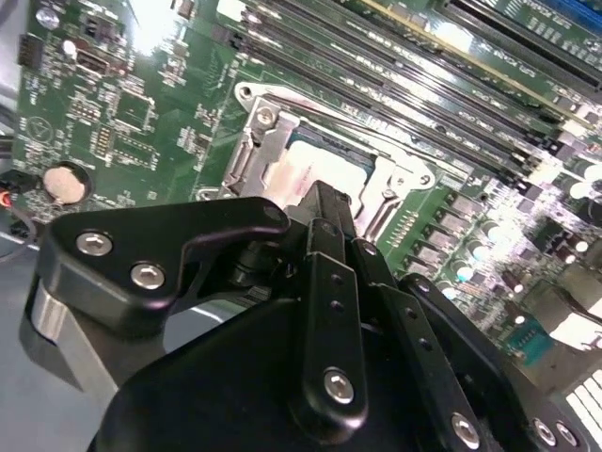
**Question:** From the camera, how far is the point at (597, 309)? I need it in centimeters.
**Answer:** 18.1

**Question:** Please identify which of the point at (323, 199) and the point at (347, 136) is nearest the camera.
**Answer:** point at (323, 199)

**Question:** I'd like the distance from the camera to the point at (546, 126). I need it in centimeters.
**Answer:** 16.8

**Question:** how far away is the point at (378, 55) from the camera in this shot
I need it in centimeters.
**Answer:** 15.9

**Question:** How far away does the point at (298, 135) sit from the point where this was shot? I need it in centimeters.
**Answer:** 17.2

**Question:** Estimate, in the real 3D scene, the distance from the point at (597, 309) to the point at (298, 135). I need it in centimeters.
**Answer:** 16.9

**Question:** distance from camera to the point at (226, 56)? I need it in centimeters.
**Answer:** 16.3

